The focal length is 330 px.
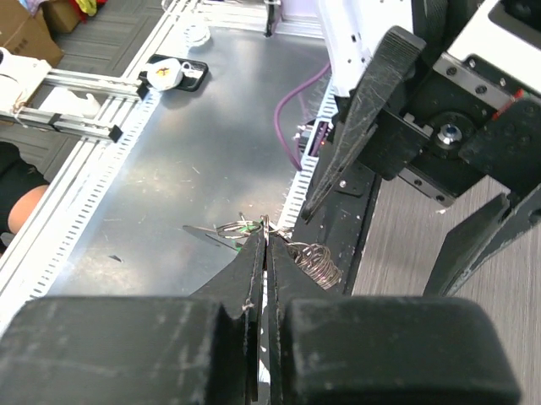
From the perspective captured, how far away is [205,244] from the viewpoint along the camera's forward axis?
0.544 metres

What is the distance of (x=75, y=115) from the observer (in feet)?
2.268

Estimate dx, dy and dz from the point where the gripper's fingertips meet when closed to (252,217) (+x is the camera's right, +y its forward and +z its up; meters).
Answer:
(-0.029, 0.402, -0.007)

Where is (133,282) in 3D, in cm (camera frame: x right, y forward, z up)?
(-22.3, 53.4, -13.0)

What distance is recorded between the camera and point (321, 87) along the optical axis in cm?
64.7

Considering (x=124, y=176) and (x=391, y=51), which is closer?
(x=391, y=51)

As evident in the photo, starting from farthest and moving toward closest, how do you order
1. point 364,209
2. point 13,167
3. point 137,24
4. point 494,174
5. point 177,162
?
point 137,24
point 13,167
point 177,162
point 364,209
point 494,174

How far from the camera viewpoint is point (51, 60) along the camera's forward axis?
207.5 cm

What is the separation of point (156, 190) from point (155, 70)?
26.3 centimetres

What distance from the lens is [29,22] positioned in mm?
1906

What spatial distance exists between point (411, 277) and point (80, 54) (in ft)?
7.853

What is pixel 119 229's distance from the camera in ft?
1.898

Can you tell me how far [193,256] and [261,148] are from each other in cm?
22.8

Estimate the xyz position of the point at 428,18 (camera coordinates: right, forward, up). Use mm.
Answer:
(110, 229, 129)

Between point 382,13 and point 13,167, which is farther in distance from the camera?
point 13,167

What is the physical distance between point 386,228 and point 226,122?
0.357 meters

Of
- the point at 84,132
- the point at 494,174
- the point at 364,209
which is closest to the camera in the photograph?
the point at 494,174

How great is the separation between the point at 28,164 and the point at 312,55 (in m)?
0.717

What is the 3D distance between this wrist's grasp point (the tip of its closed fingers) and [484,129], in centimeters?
15.0

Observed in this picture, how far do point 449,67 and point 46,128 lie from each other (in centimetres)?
78.0

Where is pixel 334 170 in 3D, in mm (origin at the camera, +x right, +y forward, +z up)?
(39, 205, 19)

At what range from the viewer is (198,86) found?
69.2 centimetres

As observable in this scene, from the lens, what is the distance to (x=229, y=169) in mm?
597

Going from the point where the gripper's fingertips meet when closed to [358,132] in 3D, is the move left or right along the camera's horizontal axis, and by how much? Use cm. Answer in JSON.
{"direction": "right", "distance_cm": 5.6}

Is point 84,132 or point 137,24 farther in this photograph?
point 137,24

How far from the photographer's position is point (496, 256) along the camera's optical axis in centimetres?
47.1

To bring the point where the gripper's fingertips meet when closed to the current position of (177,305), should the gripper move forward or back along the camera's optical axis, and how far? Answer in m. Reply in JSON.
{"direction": "back", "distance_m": 0.115}
